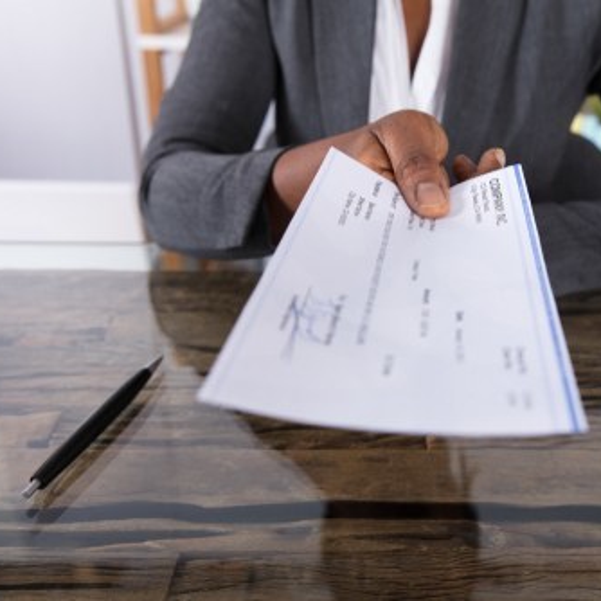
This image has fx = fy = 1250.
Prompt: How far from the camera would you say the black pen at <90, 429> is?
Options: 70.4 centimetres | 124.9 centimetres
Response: 70.4 centimetres

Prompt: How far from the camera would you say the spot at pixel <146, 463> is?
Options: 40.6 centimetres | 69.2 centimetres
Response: 69.2 centimetres

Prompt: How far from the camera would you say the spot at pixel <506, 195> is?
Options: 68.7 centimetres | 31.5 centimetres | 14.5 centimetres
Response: 68.7 centimetres

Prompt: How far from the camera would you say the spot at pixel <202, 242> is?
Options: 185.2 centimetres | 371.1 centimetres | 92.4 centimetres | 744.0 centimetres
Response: 92.4 centimetres

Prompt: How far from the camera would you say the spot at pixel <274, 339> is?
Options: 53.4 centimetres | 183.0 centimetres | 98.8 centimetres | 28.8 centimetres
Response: 53.4 centimetres

